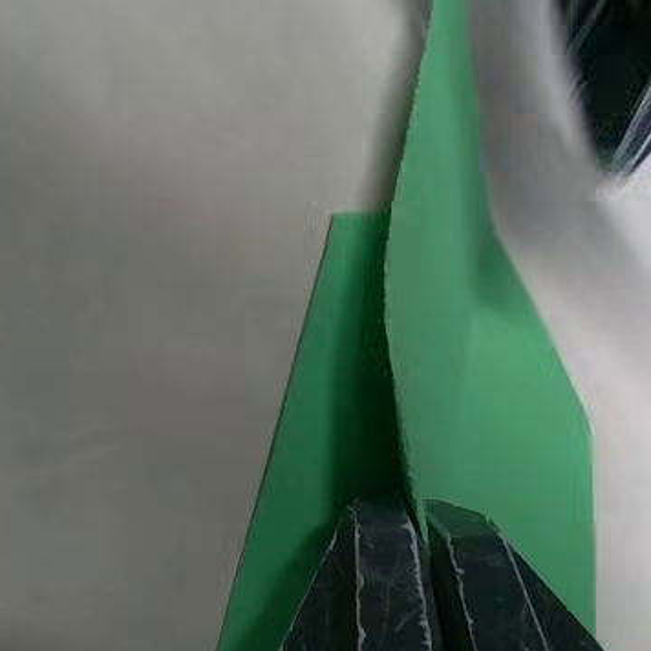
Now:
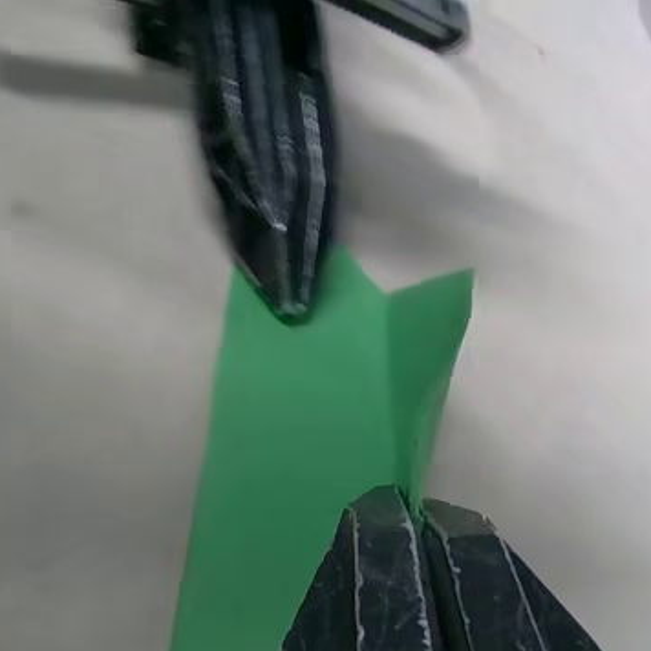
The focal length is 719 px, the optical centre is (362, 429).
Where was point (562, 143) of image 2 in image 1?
hidden
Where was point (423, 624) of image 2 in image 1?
on the gripper
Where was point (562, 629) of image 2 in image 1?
on the gripper
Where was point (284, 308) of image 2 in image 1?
moved
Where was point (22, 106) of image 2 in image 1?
out of view
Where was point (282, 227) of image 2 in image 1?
moved
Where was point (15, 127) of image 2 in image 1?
out of view
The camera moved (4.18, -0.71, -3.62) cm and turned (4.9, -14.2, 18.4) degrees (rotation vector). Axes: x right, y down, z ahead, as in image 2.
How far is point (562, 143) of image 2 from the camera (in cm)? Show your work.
Match in image 1: hidden, so can't triangulate
Depth ~ 26.2 cm
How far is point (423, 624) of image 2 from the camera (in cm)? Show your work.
Match in image 1: it moves with the camera, so can't triangulate
Depth ~ 6.6 cm
